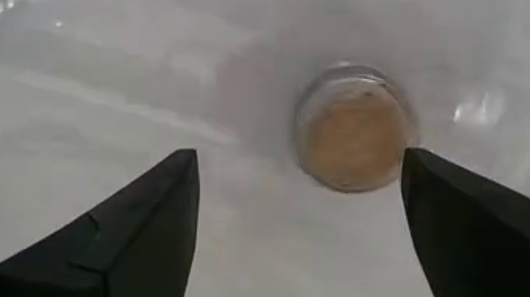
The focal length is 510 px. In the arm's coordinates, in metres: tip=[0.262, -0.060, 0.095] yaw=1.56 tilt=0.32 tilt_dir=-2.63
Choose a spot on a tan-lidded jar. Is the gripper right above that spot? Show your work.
Tan-lidded jar: pixel (354, 135)
Spot straight below the gripper: (317, 128)
Offset right in the image: about 0.011 m
Offset up in the image: about -0.002 m
Image right, in the arm's axes = (cos(yaw), sin(yaw)) = (cos(1.56), sin(1.56)) = (0.011, 1.000)
Image up, in the arm's axes = (-sin(yaw), cos(yaw)) = (-1.000, 0.011)
Move = offset right * image right + offset up * image up = 0.011 * (0.011, 1.000) + (-0.002) * (-1.000, 0.011) = (0.002, 0.011) m
Goal = tip + move = (0.262, -0.060) + (0.002, 0.011) = (0.264, -0.049) m
Distance to move = sqrt(0.002^2 + 0.011^2) = 0.011 m
Lined up (within 0.02 m)? 0.011 < 0.02, so yes
